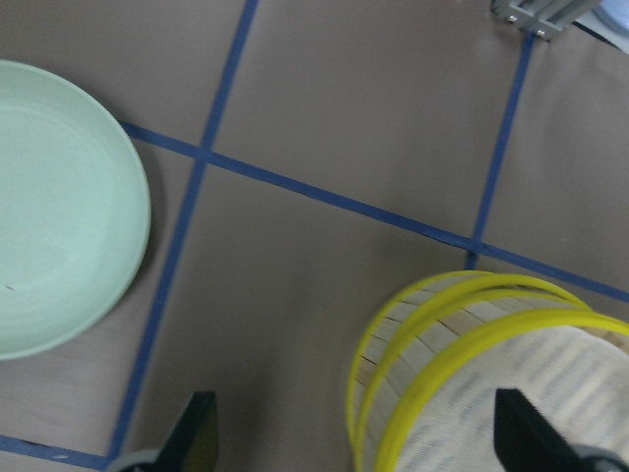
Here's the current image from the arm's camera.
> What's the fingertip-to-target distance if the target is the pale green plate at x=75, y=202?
0.273 meters
